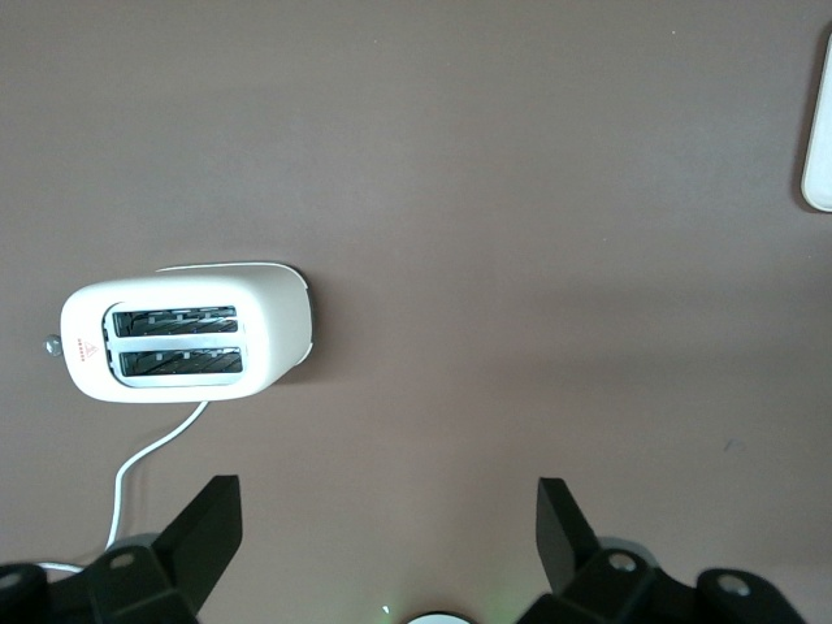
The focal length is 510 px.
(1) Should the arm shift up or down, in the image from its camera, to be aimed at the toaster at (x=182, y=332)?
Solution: Up, toward the toaster at (x=182, y=332).
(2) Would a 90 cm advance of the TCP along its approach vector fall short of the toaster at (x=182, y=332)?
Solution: No
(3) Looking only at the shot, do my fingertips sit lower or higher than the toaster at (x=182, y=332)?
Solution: In the shot, the fingertips appear lower than the toaster at (x=182, y=332).
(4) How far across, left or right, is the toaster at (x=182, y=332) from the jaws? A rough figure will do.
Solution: Around 24 cm to the left.
